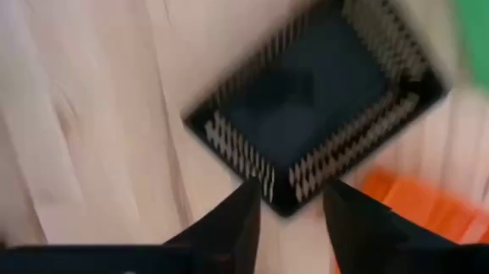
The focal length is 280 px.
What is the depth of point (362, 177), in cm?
26.9
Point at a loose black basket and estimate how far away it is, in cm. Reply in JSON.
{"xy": [313, 112], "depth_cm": 24.3}
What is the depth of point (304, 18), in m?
0.22
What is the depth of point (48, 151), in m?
0.24
